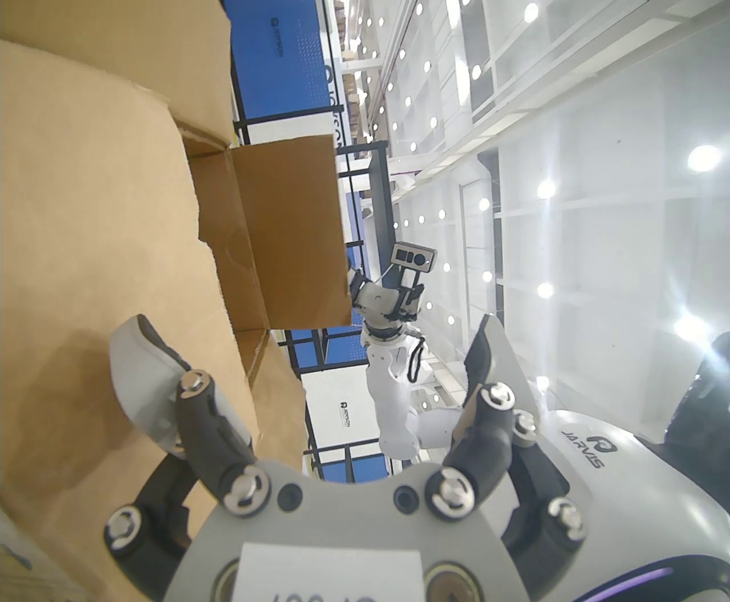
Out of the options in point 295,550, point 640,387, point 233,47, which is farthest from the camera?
point 640,387

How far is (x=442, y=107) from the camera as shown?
4604 mm

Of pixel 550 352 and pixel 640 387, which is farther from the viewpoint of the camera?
pixel 550 352

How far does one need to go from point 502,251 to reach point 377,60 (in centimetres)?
404.7

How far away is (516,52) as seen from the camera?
3504 mm

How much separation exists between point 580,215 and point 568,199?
1.071ft

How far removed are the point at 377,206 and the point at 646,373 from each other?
4.88 meters

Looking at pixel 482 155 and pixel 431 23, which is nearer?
pixel 431 23

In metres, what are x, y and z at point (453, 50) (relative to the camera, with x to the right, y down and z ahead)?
(1.620, -3.972, 3.999)

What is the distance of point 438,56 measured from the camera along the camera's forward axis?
419.9cm

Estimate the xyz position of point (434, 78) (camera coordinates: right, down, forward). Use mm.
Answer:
(1465, -3879, 4468)

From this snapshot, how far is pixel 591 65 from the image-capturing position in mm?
2926

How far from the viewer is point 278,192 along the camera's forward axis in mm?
317

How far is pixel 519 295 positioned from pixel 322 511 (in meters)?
5.91

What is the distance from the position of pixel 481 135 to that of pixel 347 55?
8.693 ft

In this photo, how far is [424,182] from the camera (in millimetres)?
5984

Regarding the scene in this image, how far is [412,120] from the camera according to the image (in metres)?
5.22

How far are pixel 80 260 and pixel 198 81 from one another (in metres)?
0.18

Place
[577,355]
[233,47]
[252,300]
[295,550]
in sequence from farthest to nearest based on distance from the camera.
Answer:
[577,355] → [233,47] → [252,300] → [295,550]

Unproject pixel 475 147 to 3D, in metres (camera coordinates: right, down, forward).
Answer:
(2.361, -2.951, 4.977)

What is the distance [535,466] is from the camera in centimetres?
7.3

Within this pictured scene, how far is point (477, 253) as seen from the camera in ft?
18.22

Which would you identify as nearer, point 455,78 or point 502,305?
point 455,78
